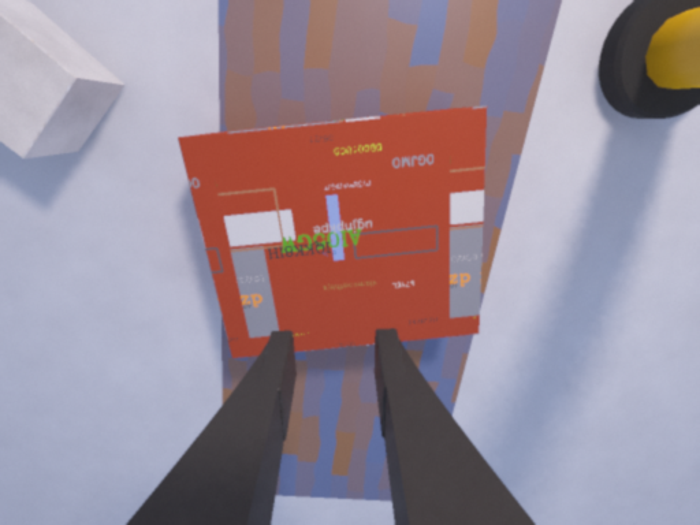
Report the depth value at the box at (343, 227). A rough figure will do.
0.25 metres

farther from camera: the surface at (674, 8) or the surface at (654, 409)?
the surface at (654, 409)

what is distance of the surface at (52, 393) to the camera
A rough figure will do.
0.38 metres

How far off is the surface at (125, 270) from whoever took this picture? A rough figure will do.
0.33 metres

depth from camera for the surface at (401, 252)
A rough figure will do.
0.26 metres

